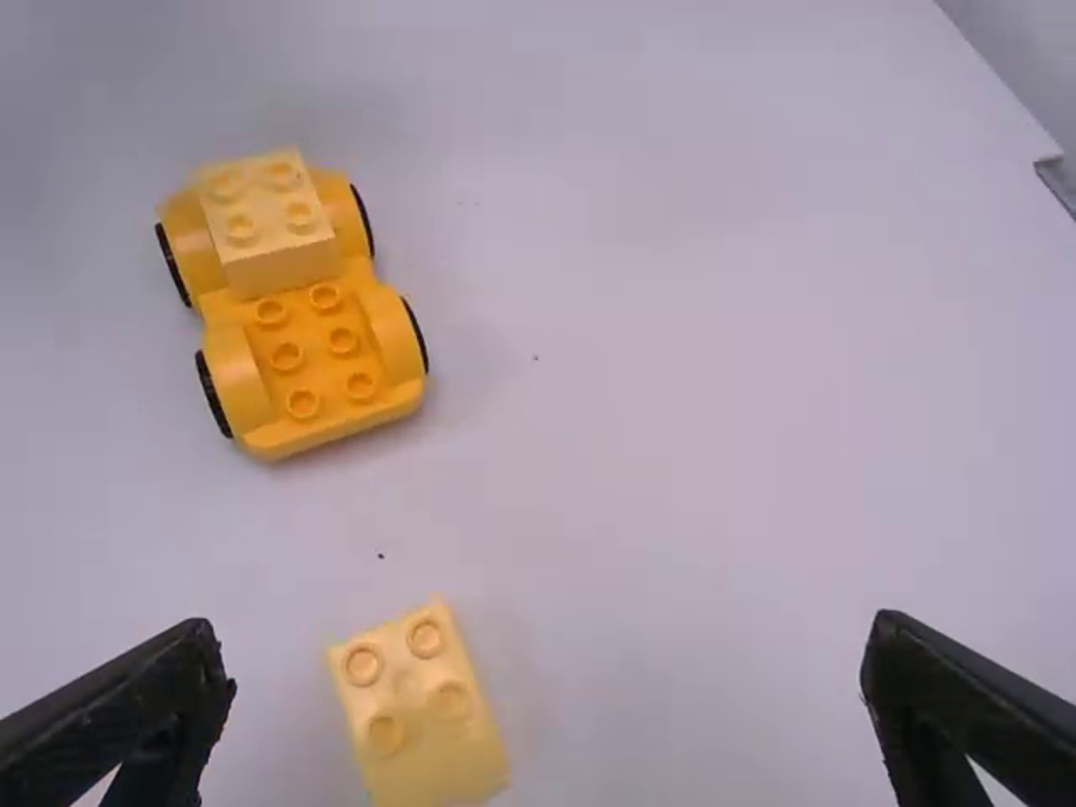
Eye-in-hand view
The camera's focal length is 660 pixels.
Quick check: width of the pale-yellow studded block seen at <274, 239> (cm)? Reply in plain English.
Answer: The pale-yellow studded block seen at <274, 239> has a width of 3.1 cm.
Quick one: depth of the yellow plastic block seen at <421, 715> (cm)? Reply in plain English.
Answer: The depth of the yellow plastic block seen at <421, 715> is 15.3 cm.
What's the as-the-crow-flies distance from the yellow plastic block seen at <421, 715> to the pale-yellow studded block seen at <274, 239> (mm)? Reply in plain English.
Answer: The pale-yellow studded block seen at <274, 239> lies at a distance from the yellow plastic block seen at <421, 715> of about 130 mm.
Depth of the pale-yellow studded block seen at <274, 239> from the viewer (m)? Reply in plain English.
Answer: The z-distance from the camera to the pale-yellow studded block seen at <274, 239> is 0.182 m.
